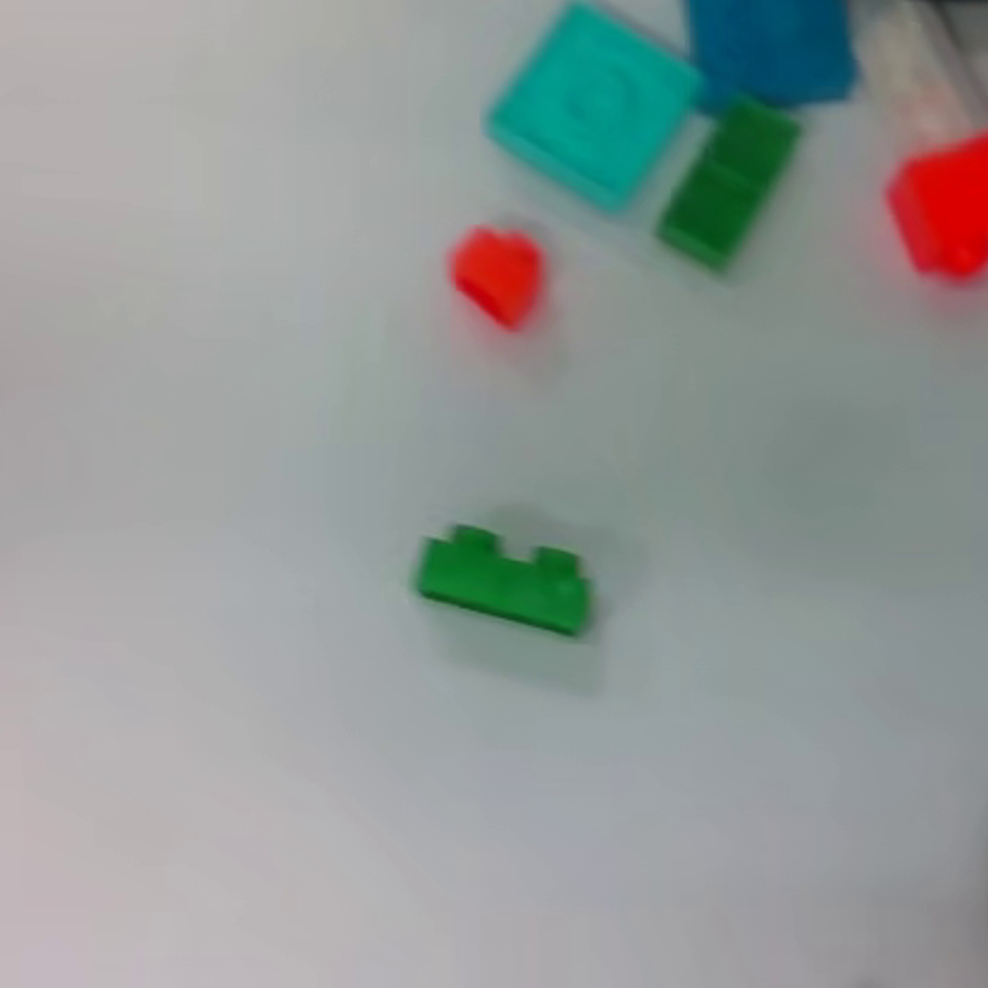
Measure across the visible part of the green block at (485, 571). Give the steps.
Actual size ≈ 3.1 cm
Opposite edges: (424, 556), (590, 599)
Size in pixels = √((590 - 424)² + (599 - 556)²) = 171 px
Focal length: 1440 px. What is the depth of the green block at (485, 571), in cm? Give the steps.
Depth = focal length · actual size / size in pixels = 1440 · 3.1 / 171 = 26.1 cm
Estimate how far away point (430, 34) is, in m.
0.303
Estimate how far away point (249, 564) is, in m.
0.272
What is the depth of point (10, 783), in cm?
25.9
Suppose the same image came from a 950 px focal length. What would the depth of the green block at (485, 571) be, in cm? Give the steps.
Depth = focal length · actual size / size in pixels = 950 · 3.1 / 171 = 17.2 cm
